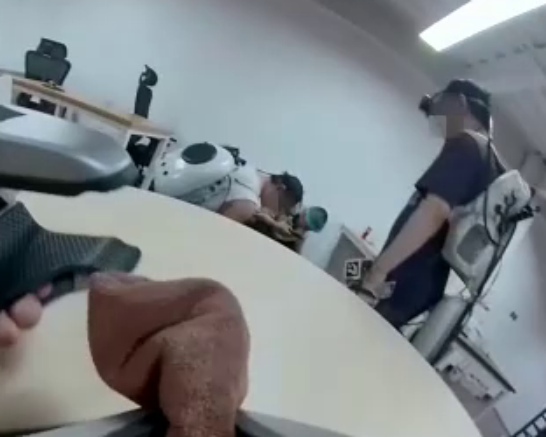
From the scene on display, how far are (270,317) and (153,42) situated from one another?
11.635 feet

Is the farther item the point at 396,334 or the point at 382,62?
the point at 382,62

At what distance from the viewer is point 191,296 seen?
0.303ft

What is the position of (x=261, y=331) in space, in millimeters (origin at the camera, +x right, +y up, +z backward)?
(-9, -125, -279)

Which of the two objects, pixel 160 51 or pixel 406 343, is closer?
pixel 406 343

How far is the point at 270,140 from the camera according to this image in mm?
3037

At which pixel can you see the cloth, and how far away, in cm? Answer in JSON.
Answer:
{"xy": [172, 350], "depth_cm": 7.8}

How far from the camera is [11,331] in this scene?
0.08 meters

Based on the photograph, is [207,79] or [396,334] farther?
[207,79]

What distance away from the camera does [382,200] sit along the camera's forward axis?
3.21 meters

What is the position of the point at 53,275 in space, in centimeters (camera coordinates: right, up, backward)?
(-11.6, -2.6, -10.7)

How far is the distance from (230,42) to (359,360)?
3.30m

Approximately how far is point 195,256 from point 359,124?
10.099 feet

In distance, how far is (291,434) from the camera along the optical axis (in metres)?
0.07

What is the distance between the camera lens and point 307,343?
0.31 meters

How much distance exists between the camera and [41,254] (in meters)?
0.11

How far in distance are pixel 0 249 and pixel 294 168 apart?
10.154ft

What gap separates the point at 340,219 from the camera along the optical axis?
10.682 ft
